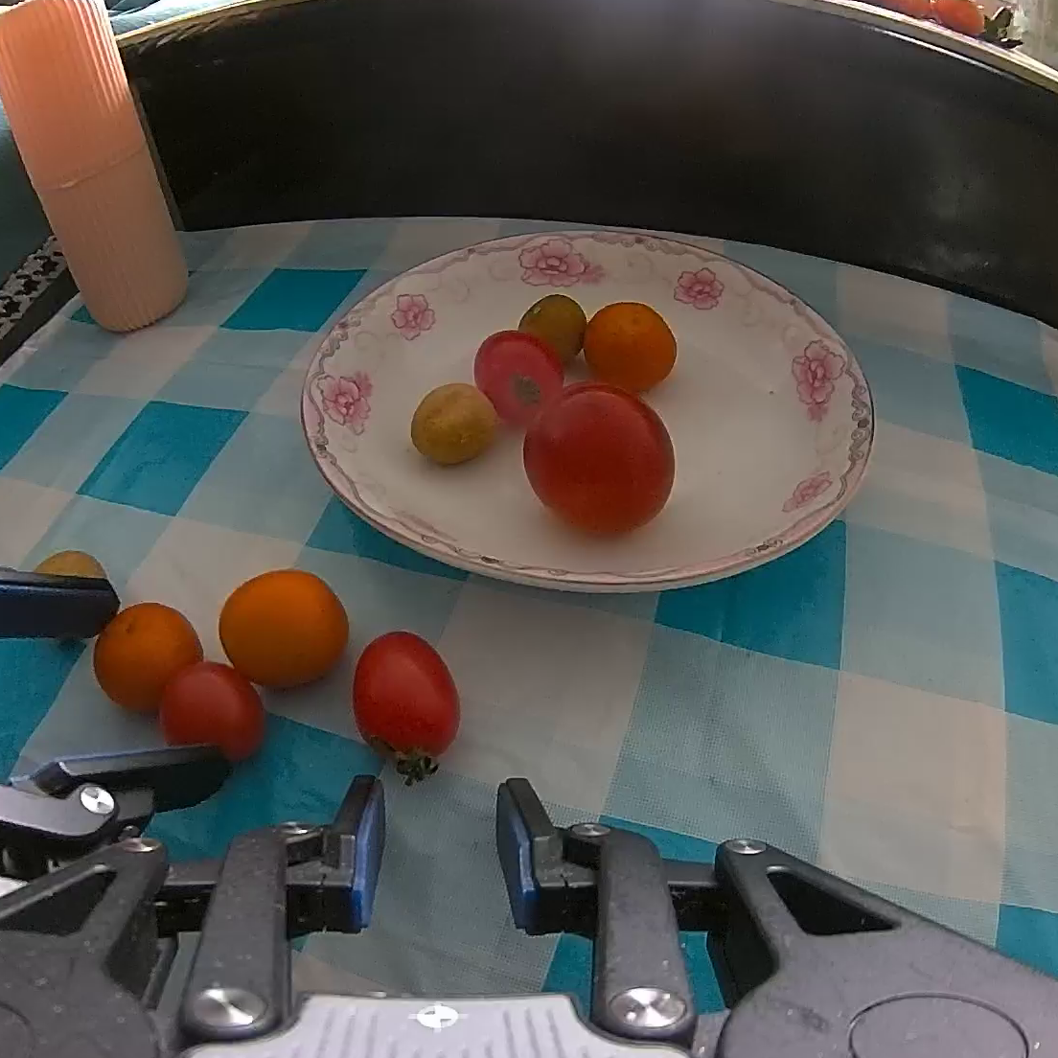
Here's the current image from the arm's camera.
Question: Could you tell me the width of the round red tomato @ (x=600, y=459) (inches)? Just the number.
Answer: 1.6

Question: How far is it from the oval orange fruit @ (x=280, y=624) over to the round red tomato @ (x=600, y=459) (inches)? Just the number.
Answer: 3.6

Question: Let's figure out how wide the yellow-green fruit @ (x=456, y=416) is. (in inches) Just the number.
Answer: 1.0

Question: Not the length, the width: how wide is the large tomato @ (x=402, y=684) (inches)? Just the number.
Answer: 1.2

